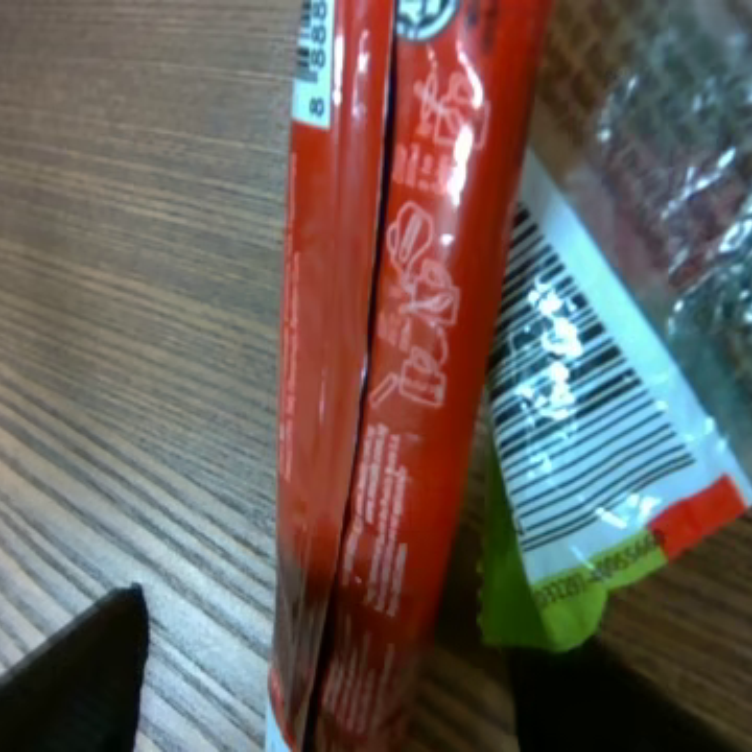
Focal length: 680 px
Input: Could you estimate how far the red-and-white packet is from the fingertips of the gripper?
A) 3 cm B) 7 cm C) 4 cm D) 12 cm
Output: B)
